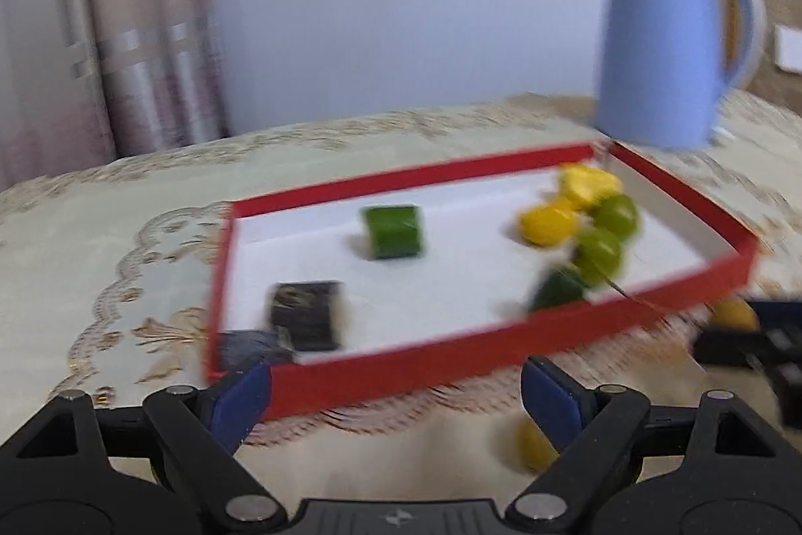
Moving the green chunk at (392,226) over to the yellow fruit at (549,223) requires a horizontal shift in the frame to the right.
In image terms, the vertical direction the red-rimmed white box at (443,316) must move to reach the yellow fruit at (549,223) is up.
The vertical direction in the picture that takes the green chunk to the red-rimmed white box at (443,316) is down.
